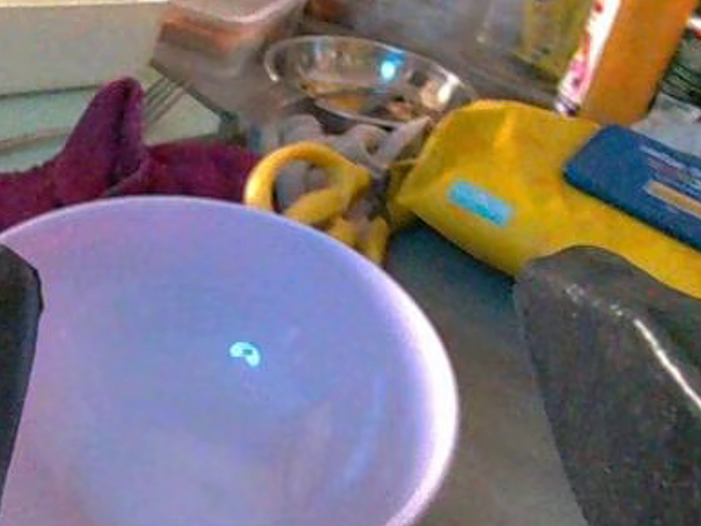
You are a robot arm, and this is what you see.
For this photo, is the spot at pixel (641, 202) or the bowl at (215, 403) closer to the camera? the bowl at (215, 403)
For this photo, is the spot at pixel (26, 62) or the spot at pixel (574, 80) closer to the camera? the spot at pixel (26, 62)
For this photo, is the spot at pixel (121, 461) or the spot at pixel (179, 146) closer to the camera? the spot at pixel (121, 461)
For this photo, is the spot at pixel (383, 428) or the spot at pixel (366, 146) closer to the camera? the spot at pixel (383, 428)
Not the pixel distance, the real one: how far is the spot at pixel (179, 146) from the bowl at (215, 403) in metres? 0.117 metres
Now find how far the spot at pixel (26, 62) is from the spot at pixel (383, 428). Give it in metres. 0.252 metres
